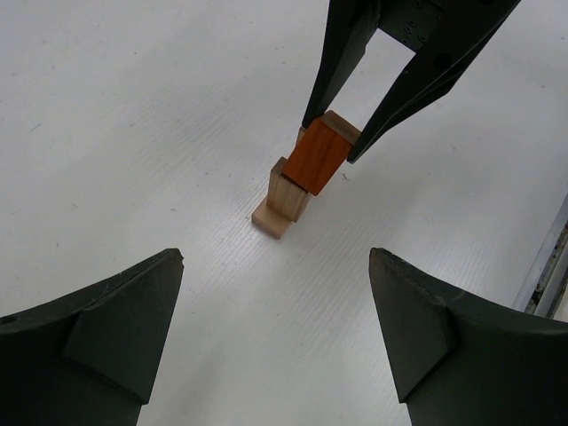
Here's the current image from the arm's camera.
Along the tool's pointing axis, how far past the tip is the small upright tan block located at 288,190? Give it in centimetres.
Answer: Roughly 8.4 centimetres.
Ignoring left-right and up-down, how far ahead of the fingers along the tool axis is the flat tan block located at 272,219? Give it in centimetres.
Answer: Roughly 9.6 centimetres.
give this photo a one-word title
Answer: blocks
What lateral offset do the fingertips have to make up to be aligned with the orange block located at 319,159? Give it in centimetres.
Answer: 2.7 centimetres to the right.
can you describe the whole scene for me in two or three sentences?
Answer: a black gripper reaching in from the top has an orange block between its fingers, right by some tan wooden blocks on a white table. two more dark gripper fingers stick into view from the bottom corners. the rest of the tabletop is mostly bare, with a few small specks and marks on it.
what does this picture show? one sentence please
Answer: it shows a black robot gripper holding an orange block next to tan wooden blocks on a white table.
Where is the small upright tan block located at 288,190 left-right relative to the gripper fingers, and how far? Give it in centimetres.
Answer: 0.8 centimetres to the right.
